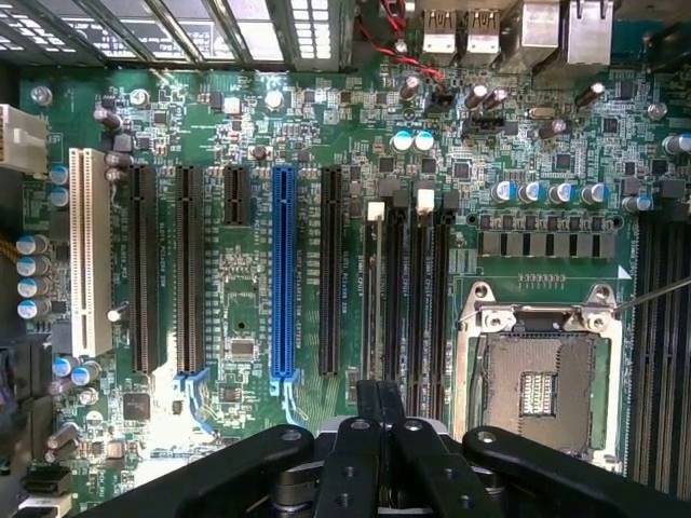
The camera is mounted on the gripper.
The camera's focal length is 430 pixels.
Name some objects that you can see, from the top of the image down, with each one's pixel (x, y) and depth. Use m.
silver capacitor: [106, 118]; 0.176 m
white plastic connector: [23, 136]; 0.166 m
silver capacitor: [675, 145]; 0.185 m
silver capacitor: [112, 159]; 0.175 m
black expansion slot: [189, 179]; 0.178 m
black expansion slot: [238, 187]; 0.181 m
white expansion slot: [90, 190]; 0.172 m
blue expansion slot: [284, 193]; 0.182 m
silver capacitor: [596, 193]; 0.184 m
silver capacitor: [560, 193]; 0.185 m
silver capacitor: [527, 193]; 0.184 m
white plastic connector: [425, 198]; 0.172 m
black expansion slot: [398, 203]; 0.177 m
black expansion slot: [332, 206]; 0.182 m
white plastic connector: [376, 210]; 0.177 m
black expansion slot: [443, 226]; 0.185 m
black expansion slot: [143, 241]; 0.180 m
silver capacitor: [69, 432]; 0.188 m
silver capacitor: [52, 457]; 0.180 m
white plastic connector: [55, 501]; 0.187 m

